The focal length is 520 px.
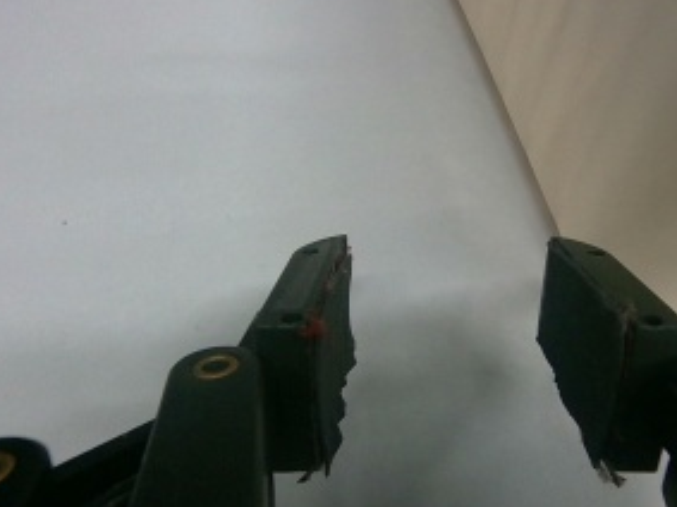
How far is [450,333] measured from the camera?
0.122 m

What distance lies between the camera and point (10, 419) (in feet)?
0.377

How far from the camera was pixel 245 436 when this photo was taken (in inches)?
2.20

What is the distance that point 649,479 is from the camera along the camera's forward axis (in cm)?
9.9

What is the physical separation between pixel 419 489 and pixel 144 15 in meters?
0.191

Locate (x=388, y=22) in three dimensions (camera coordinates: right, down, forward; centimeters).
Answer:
(2.0, -8.9, 20.0)

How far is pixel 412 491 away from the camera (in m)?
0.102

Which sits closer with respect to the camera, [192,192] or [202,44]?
[192,192]

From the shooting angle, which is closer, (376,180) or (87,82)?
(376,180)

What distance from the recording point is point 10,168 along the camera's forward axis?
15.8cm

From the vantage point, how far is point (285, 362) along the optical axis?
0.071 meters

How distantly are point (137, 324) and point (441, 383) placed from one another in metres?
0.072

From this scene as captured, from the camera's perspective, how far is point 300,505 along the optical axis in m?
0.102

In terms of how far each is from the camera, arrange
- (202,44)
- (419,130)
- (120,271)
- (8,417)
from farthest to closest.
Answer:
1. (202,44)
2. (419,130)
3. (120,271)
4. (8,417)

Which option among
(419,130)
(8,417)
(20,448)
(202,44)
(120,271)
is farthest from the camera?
(202,44)

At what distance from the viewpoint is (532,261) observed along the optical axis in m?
0.134

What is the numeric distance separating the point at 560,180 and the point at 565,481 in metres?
0.070

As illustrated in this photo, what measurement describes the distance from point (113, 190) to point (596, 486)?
0.466 ft

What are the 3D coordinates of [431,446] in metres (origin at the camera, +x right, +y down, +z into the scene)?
(0.020, 0.041, 0.107)

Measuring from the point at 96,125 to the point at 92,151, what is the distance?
0.038 feet

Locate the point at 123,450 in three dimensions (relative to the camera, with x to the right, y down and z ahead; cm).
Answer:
(-2.5, 2.4, 6.5)

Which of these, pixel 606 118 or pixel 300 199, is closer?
pixel 606 118

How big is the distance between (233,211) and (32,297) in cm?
5.1
